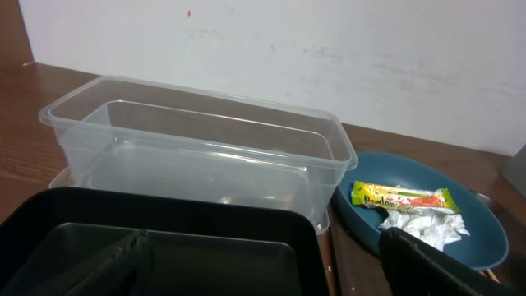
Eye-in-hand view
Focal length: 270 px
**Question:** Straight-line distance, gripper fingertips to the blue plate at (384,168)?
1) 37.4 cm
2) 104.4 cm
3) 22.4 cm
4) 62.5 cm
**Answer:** 1

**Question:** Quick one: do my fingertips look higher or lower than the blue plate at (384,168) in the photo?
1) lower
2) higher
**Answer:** 1

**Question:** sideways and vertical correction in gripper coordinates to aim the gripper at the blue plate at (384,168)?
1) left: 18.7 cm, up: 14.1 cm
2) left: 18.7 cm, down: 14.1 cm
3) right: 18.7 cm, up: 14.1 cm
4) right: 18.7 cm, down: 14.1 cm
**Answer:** 4

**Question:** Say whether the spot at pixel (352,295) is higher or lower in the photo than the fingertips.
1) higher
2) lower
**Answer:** 2

